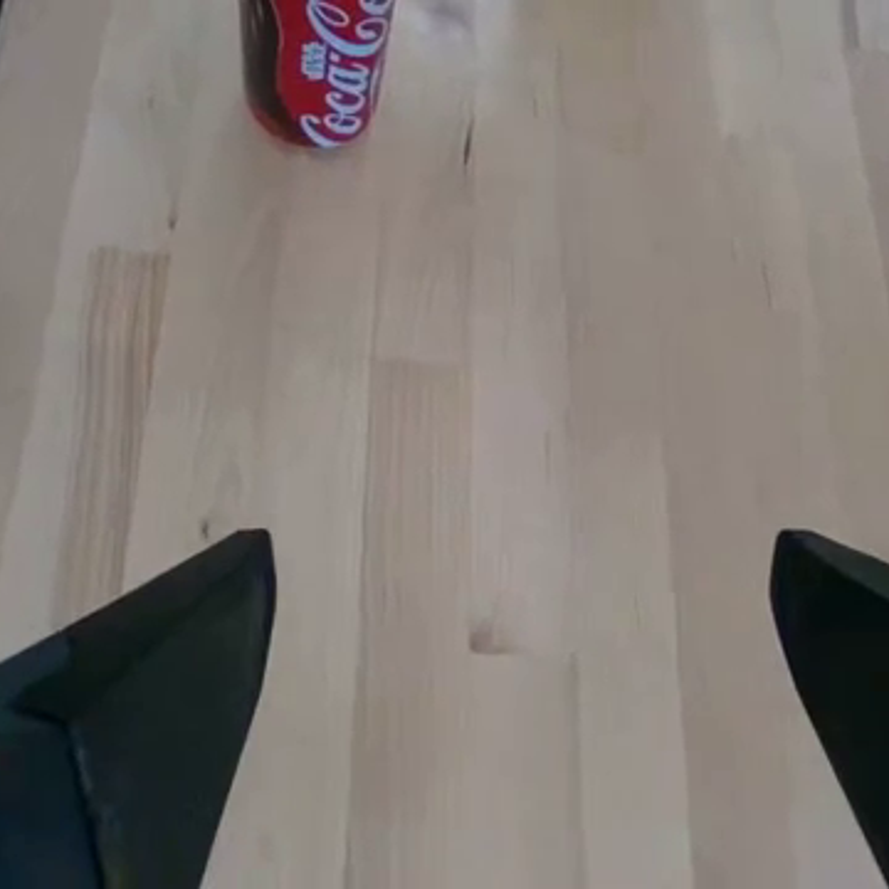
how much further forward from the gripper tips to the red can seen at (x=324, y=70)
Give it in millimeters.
279 millimeters

